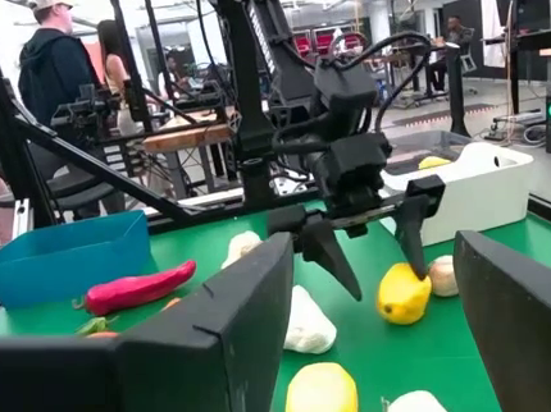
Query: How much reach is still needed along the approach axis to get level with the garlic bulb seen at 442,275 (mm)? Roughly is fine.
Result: around 259 mm
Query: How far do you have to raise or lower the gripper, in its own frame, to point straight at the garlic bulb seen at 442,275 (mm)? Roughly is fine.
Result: down 177 mm
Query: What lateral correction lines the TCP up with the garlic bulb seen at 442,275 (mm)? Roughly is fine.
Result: right 102 mm
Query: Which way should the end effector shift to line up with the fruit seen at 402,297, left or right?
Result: right
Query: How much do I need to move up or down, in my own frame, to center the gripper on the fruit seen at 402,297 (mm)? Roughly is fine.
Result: down 177 mm
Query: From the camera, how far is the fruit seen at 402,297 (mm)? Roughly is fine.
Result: around 380 mm
